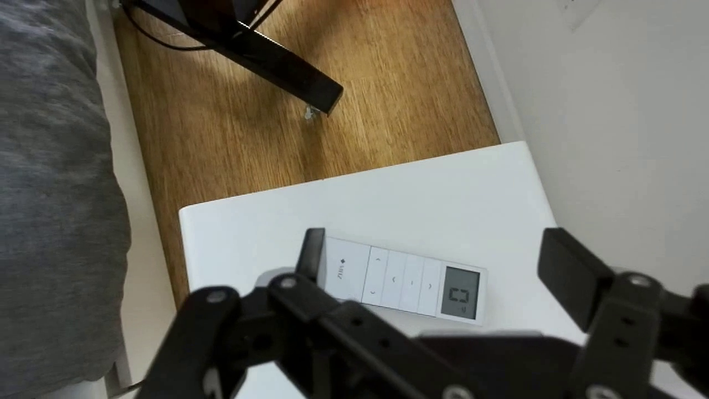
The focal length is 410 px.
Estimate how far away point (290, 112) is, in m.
1.007
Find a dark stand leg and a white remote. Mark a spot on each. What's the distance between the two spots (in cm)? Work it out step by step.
Dark stand leg: pixel (287, 72), depth: about 87.7 cm
White remote: pixel (410, 282), depth: about 31.3 cm
Gap in the image plane: about 39.0 cm
Depth gap = 87.7 - 31.3 = 56.4 cm
Distance = sqrt(gap in the image plane^2 + depth gap^2) = sqrt(39.0^2 + 56.4^2) = 68.6 cm
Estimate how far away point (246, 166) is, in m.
0.968
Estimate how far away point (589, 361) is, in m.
0.076
